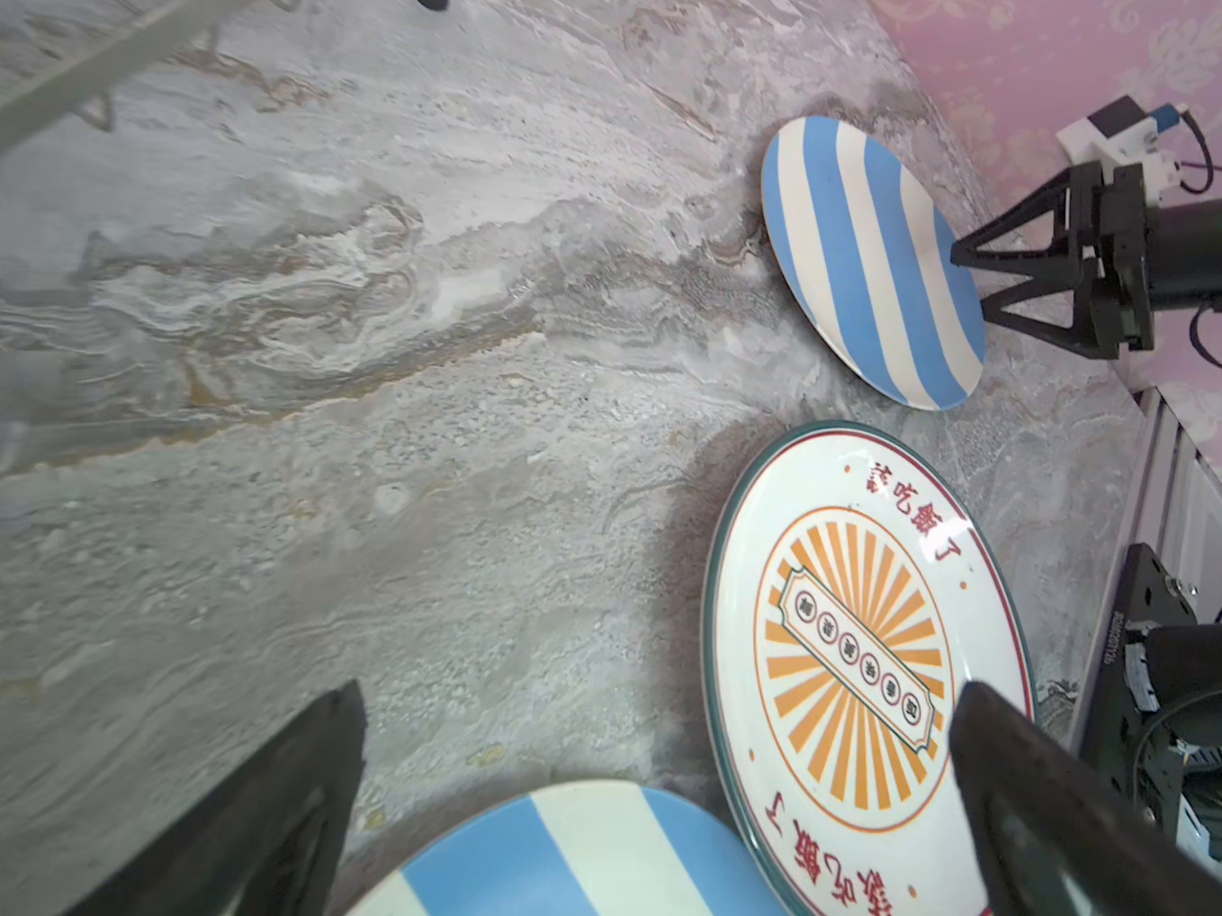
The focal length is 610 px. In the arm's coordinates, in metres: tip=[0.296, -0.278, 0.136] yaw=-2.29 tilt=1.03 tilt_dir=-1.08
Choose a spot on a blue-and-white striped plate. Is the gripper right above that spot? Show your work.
Blue-and-white striped plate: pixel (858, 232)
Where the gripper would land: (446, 711)
Gap right in the image: about 0.233 m
Gap up in the image: about 0.268 m
Image right, in the arm's axes = (cos(yaw), sin(yaw)) = (cos(-2.29), sin(-2.29)) = (-0.659, -0.752)
Image up, in the arm's axes = (-sin(yaw), cos(yaw)) = (0.752, -0.659)
Move = gap right * image right + gap up * image up = 0.233 * (-0.659, -0.752) + 0.268 * (0.752, -0.659) = (0.048, -0.352) m
Target = tip + move = (0.296, -0.278) + (0.048, -0.352) = (0.344, -0.630) m
Distance to move = sqrt(0.048^2 + (-0.352)^2) = 0.355 m
Lined up (within 0.02 m)? 0.355 >= 0.02, so no
